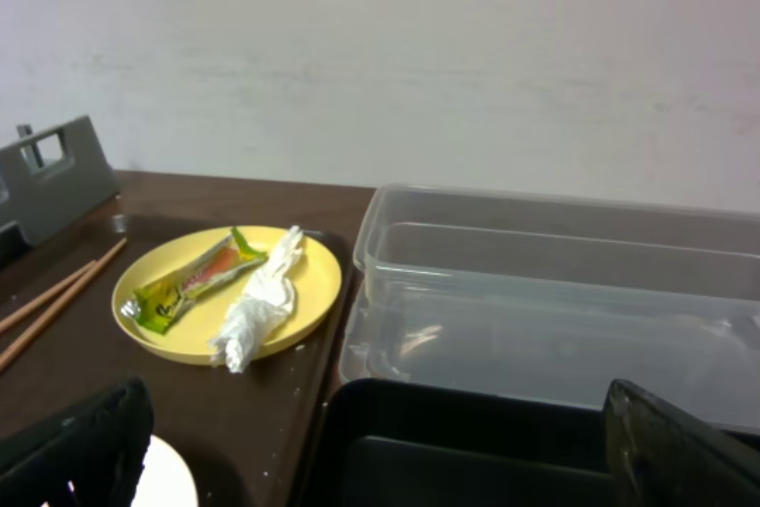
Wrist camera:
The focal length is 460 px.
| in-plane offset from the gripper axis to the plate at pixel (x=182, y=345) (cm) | left: 14.2, down: 13.4 |
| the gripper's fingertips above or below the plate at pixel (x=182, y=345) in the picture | below |
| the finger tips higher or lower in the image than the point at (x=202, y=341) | lower |
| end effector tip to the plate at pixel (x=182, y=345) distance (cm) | 28.4 |
